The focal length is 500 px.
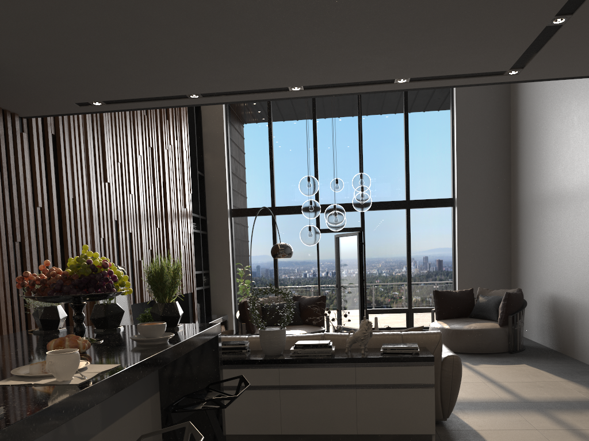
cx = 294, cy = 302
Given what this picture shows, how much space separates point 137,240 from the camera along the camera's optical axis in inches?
240

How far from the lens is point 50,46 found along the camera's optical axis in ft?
9.00

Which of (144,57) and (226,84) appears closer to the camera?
(144,57)

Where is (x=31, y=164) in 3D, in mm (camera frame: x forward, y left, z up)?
(4092, 2134, 1122)

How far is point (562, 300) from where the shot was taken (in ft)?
23.2

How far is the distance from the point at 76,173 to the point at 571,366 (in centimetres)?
608

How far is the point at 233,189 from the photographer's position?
991 cm

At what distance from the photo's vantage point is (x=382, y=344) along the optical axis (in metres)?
4.12

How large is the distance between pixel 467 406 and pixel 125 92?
394 centimetres

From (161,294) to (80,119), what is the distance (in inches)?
138

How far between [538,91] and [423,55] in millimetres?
5779

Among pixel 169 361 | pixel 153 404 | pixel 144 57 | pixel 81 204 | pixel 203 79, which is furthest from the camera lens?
pixel 81 204

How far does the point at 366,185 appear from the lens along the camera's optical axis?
5845 millimetres

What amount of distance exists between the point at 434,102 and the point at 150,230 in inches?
237

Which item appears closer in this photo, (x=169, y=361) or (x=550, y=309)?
(x=169, y=361)

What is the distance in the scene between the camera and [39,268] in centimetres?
181

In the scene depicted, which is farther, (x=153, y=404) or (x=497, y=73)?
(x=497, y=73)

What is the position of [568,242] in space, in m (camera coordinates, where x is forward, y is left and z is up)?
(6.84, -3.71, 0.82)

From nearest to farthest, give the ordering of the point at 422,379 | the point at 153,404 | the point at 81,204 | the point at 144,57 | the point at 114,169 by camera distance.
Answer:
the point at 153,404
the point at 144,57
the point at 422,379
the point at 81,204
the point at 114,169

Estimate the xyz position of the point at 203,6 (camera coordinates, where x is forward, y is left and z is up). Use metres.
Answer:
(2.38, 0.43, 1.40)

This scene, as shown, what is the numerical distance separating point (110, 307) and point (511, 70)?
2.99 metres

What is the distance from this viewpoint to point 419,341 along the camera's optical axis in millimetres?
4098

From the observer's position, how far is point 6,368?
1423mm
